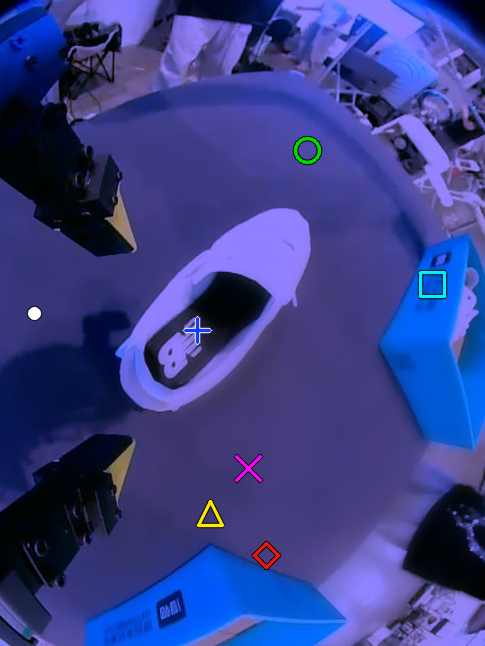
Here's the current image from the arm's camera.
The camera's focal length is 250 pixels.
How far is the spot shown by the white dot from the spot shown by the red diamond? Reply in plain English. The vector from the spot shown by the white dot to the spot shown by the red diamond has a length of 48.9 centimetres.
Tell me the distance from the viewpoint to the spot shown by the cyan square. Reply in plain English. The distance between the lens and the spot shown by the cyan square is 38.0 centimetres.
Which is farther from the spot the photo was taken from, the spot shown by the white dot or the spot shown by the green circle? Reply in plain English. Of the spot shown by the white dot and the spot shown by the green circle, the one farther from the camera is the spot shown by the green circle.
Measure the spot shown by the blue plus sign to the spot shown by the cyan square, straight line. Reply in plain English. From the spot shown by the blue plus sign to the spot shown by the cyan square it is 43.7 centimetres.
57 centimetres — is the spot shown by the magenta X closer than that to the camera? yes
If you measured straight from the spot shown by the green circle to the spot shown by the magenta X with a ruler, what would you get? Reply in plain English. In the real scene, the spot shown by the green circle and the spot shown by the magenta X are separated by 55.9 centimetres, point to point.
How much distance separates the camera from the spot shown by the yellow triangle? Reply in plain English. From the viewpoint of this photo, the spot shown by the yellow triangle is 26.3 centimetres away.
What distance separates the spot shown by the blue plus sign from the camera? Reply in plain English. The picture puts the spot shown by the blue plus sign at a depth of 25.6 centimetres.
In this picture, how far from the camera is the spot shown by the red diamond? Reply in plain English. The distance from the camera to the spot shown by the red diamond comes out to 27.7 centimetres.
